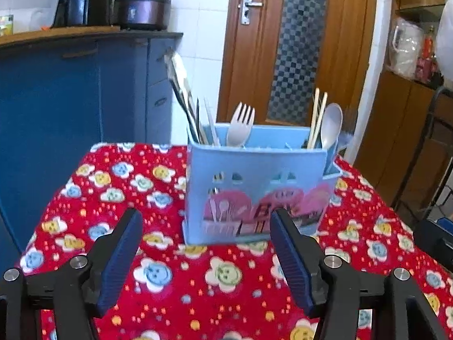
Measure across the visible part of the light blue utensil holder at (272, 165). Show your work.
Actual size ≈ 14.1 cm
Opposite edges: (257, 125), (264, 240)
Size in the image = sqrt((264 - 257)^2 + (240 - 125)^2) = 115 px
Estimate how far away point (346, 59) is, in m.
1.22
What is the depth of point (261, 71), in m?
1.35
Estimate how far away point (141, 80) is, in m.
1.05
